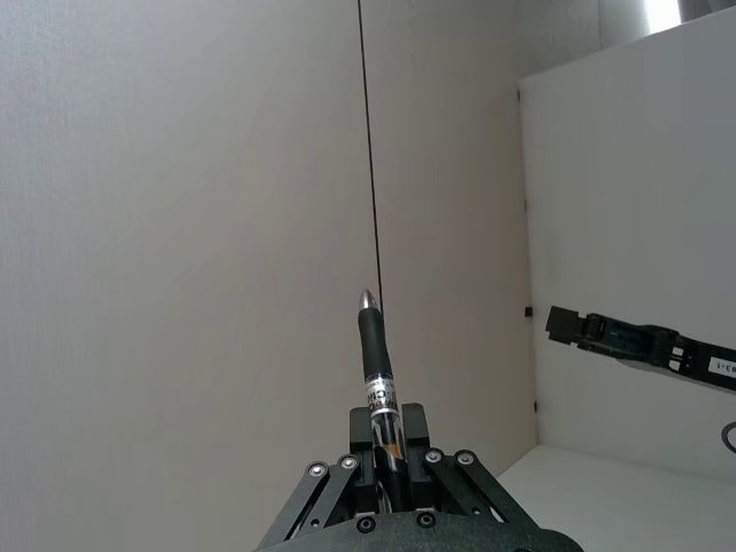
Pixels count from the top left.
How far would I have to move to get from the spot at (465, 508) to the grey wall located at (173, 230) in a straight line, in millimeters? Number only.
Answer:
334
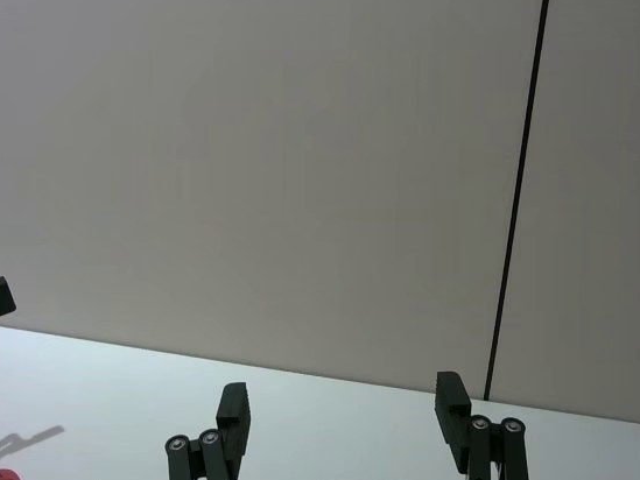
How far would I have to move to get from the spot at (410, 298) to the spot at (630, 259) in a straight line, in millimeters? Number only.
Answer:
172
